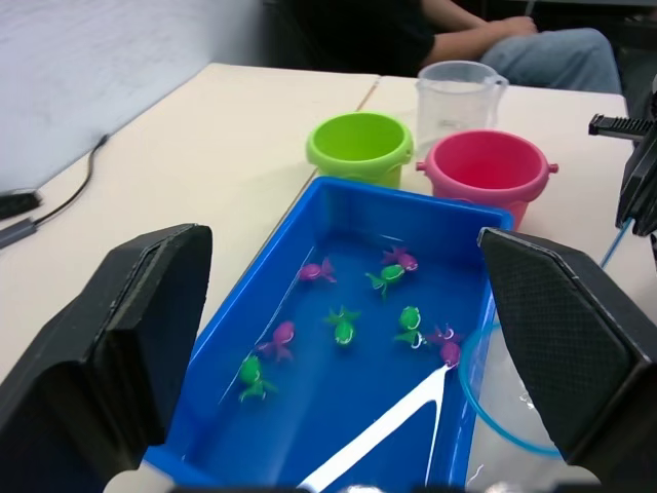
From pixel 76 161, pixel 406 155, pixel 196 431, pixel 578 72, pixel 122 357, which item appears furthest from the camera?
pixel 578 72

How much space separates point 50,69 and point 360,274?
536mm

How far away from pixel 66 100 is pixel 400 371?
614mm

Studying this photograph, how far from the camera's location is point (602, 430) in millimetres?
63

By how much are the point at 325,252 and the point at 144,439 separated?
36.4 cm

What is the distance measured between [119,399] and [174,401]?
15 mm

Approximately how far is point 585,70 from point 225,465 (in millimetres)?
1123

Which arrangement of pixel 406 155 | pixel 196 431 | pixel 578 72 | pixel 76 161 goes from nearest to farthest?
1. pixel 196 431
2. pixel 406 155
3. pixel 76 161
4. pixel 578 72

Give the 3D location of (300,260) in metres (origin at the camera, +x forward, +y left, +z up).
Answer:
(0.404, 0.029, -0.016)

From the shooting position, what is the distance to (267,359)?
34.5 centimetres

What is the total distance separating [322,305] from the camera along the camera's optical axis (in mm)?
384

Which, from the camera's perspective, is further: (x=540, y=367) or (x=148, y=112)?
(x=148, y=112)

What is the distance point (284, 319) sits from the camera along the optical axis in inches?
14.66

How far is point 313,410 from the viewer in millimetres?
314

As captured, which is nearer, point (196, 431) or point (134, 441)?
point (134, 441)

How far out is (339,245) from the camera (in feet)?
1.44

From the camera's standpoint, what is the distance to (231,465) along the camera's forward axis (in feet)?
0.95

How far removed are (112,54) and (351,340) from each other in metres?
0.61

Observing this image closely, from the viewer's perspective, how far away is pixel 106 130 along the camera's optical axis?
2.197 feet

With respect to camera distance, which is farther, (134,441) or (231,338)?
(231,338)

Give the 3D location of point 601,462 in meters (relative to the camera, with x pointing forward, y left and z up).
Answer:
(0.065, -0.044, -0.035)

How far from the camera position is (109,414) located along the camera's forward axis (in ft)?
0.20

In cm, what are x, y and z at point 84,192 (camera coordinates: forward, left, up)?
(57.6, 35.0, 7.4)
